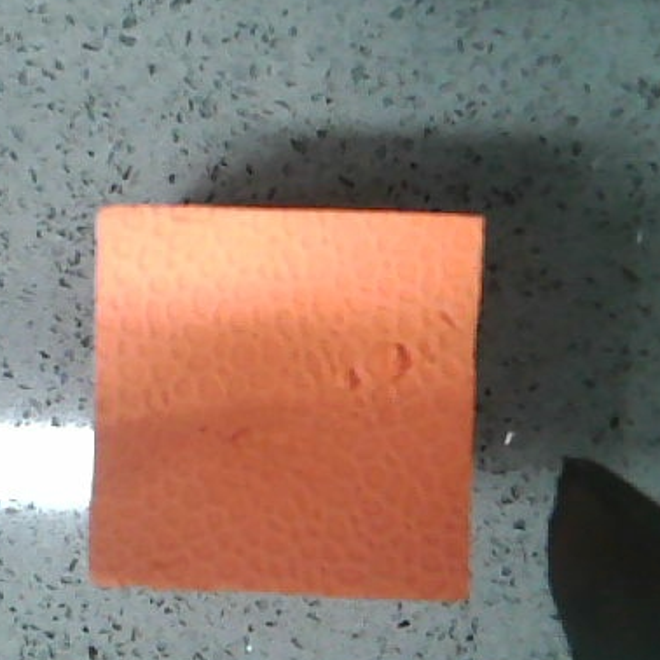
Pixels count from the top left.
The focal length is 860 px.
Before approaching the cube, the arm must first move 0.00 m to the right and 0.01 m up.
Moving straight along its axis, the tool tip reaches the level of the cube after 0.02 m.
